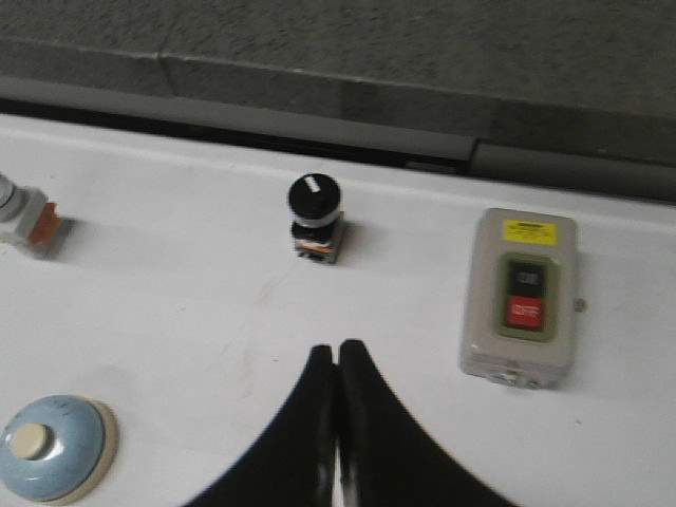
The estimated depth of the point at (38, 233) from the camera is 37.1 cm.
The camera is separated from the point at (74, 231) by 40.1 cm.
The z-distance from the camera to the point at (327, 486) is 6.6 cm.
